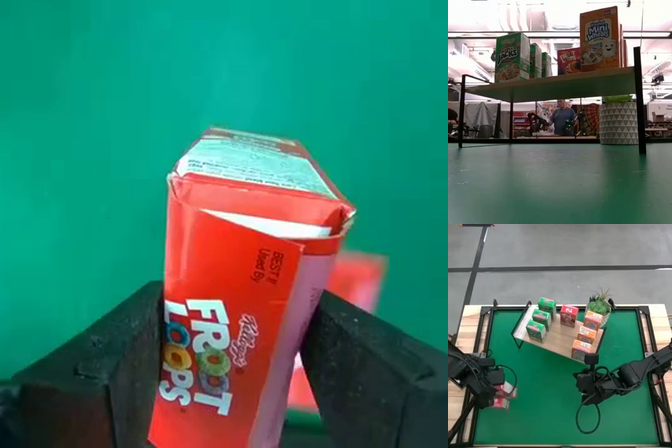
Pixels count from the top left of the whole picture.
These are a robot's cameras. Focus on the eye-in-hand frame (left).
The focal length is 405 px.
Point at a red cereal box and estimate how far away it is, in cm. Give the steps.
Position in the image: (242, 269)
Edge pixels: (164, 285), (319, 298)
Apparent size = √((319 − 164)² + (298 − 285)²) = 156 px
Physical size ≈ 3.3 cm
Depth = focal length × physical size / apparent size = 405 × 3.3 / 156 = 8.6 cm
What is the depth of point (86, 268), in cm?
28.6
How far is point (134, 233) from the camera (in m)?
0.28
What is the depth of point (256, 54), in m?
0.28
